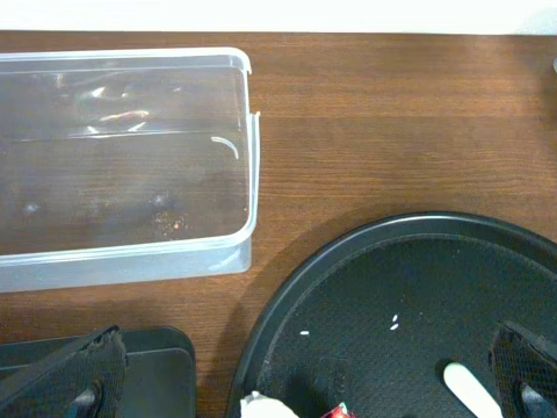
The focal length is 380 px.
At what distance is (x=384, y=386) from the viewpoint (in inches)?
11.42

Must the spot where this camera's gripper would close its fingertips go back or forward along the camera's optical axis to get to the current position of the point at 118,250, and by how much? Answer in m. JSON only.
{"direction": "forward", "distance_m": 0.157}

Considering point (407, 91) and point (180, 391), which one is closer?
point (180, 391)

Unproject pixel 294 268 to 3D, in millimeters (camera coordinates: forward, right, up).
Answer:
(342, 15, -54)

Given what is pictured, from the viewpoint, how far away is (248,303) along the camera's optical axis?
0.328 m

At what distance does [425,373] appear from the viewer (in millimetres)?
293

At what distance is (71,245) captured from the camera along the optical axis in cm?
35.8

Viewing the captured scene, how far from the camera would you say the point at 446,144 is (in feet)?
1.332

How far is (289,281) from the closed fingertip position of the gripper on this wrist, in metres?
0.222

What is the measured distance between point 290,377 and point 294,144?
0.764ft

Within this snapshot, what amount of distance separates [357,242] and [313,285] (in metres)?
0.056

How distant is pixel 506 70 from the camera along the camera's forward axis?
46.1cm

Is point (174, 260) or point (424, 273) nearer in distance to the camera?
point (174, 260)

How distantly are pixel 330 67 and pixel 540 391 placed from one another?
1.473 feet

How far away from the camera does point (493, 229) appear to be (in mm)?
333

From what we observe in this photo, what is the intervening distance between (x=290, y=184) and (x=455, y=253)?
6.81 inches

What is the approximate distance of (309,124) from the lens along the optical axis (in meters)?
0.423

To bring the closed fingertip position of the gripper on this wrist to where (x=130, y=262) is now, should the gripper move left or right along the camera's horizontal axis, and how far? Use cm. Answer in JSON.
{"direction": "left", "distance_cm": 11.2}

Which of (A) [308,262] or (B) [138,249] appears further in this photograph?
(A) [308,262]

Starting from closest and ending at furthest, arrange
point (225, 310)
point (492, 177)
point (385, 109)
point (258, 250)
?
1. point (225, 310)
2. point (258, 250)
3. point (492, 177)
4. point (385, 109)

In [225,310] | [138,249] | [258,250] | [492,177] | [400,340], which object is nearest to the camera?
[138,249]

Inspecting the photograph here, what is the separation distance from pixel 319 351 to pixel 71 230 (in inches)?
9.93

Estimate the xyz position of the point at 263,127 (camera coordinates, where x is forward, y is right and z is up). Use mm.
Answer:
(422, -15, 91)

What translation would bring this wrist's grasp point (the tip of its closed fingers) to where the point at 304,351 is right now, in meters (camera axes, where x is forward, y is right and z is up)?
(0.210, 0.014, -0.082)

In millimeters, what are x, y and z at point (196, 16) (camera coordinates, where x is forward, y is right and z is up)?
(488, -103, 244)

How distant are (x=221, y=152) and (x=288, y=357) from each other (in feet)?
0.707

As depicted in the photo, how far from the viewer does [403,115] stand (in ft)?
1.400
